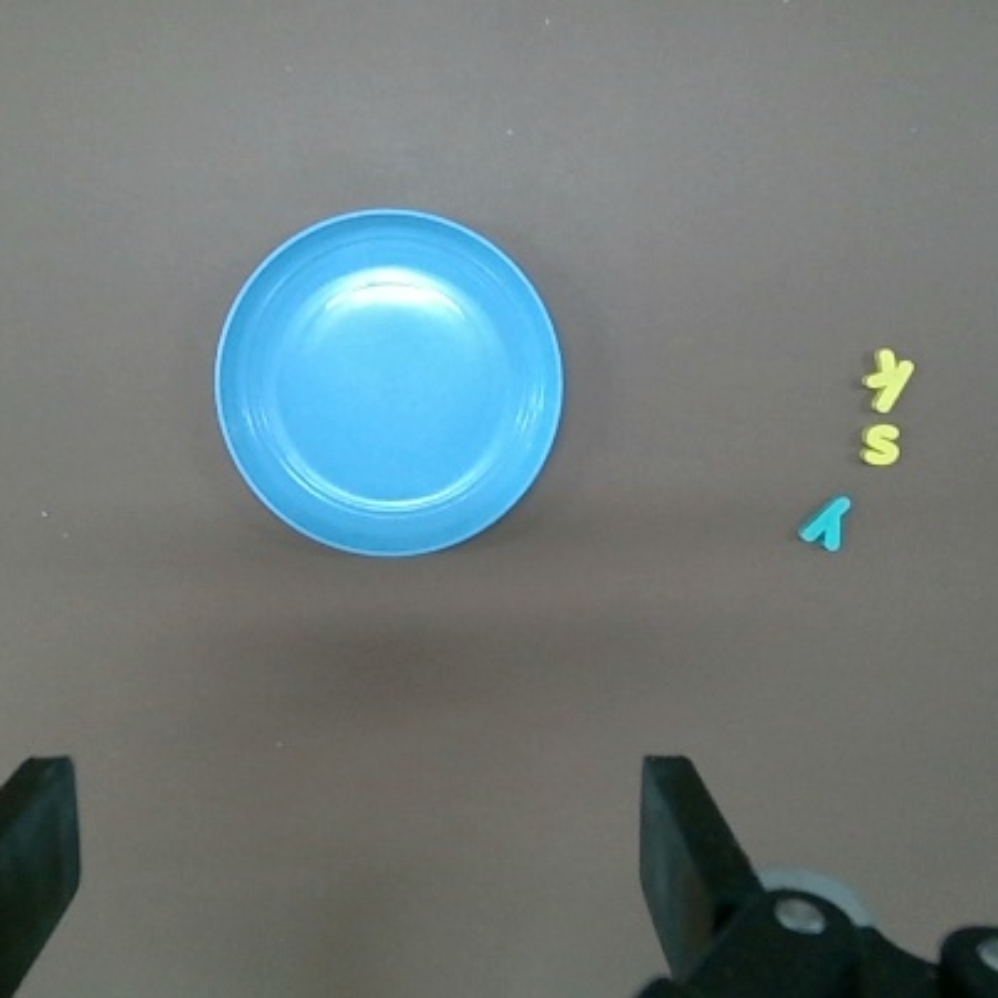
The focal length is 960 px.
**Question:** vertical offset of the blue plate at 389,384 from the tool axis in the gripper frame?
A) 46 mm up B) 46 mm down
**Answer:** A)

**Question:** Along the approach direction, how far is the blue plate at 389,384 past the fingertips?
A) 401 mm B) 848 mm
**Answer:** A)

